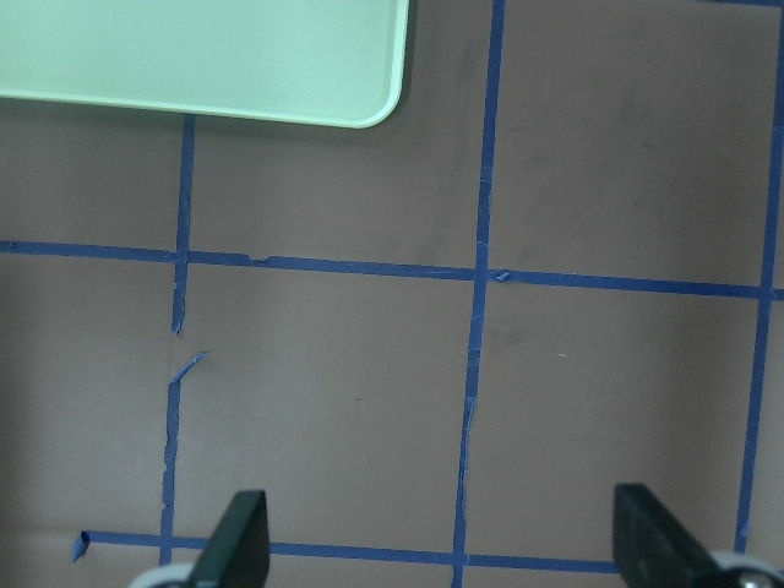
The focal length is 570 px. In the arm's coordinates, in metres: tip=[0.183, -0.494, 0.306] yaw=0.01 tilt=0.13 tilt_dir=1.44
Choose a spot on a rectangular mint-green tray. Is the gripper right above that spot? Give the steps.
Rectangular mint-green tray: at (197, 50)
Spot straight below the gripper: (406, 375)
Gap right in the picture ≈ -0.160 m
Gap up in the picture ≈ 0.265 m
Picture right, in the arm's axes = (cos(yaw), sin(yaw)) = (cos(0.01), sin(0.01)) = (1.000, 0.010)
Picture up, in the arm's axes = (-sin(yaw), cos(yaw)) = (-0.010, 1.000)
Move = gap right · picture right + gap up · picture up = -0.160 · (1.000, 0.010) + 0.265 · (-0.010, 1.000) = (-0.163, 0.263) m
New position = tip + move = (0.183, -0.494) + (-0.163, 0.263) = (0.020, -0.231) m
Length of the move = √((-0.163)² + 0.263²) = 0.309 m
Lined up (within 0.02 m)? 0.309 ≥ 0.02, so no
